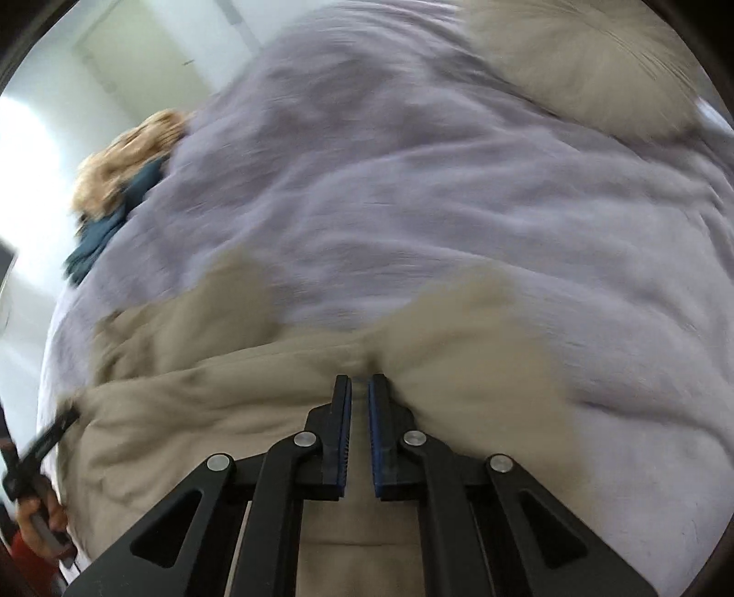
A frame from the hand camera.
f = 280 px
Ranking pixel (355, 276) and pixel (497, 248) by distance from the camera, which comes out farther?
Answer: pixel (355, 276)
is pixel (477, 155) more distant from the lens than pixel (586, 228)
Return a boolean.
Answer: True
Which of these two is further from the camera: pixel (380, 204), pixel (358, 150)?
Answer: pixel (358, 150)
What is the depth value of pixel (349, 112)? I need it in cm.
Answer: 34.9
